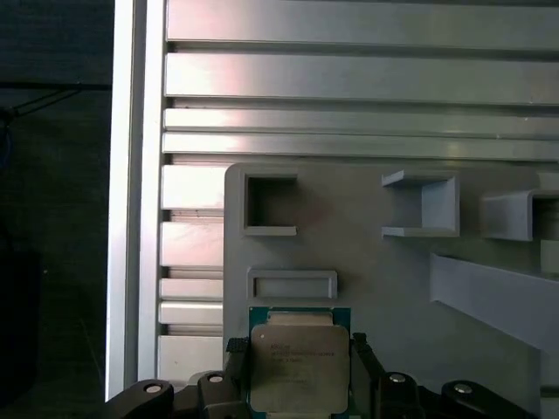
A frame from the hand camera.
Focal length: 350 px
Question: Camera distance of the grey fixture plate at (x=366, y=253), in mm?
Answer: 236 millimetres.

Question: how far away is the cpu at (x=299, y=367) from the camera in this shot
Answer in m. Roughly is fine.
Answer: 0.15 metres.

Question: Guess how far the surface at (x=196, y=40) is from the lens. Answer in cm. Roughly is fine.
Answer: 25 centimetres.

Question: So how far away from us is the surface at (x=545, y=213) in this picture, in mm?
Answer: 213 millimetres.

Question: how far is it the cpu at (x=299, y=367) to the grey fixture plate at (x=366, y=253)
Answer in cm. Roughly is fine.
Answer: 11 centimetres.

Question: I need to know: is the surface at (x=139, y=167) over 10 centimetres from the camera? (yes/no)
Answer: Yes.

